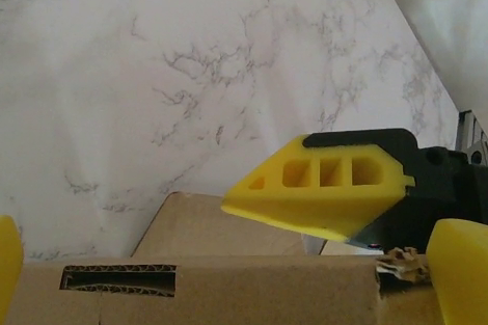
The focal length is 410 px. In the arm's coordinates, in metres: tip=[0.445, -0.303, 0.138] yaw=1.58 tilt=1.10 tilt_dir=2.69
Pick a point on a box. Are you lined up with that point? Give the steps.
Box: pixel (301, 315)
Spot straight below the gripper: (40, 259)
Error right in the image ≈ 0.021 m
Error up in the image ≈ -0.016 m
Image right, in the arm's axes = (cos(yaw), sin(yaw)) = (cos(1.58), sin(1.58)) = (-0.009, 1.000)
Image up, in the arm's axes = (-sin(yaw), cos(yaw)) = (-1.000, -0.009)
Move = error right × image right + error up × image up = 0.021 × (-0.009, 1.000) + (-0.016) × (-1.000, -0.009) = (0.016, 0.021) m
Target = tip + move = (0.445, -0.303) + (0.016, 0.021) = (0.461, -0.282) m
Length of the move = √(0.016² + 0.021²) = 0.026 m
Lined up (within 0.02 m)? 0.026 ≥ 0.02, so no
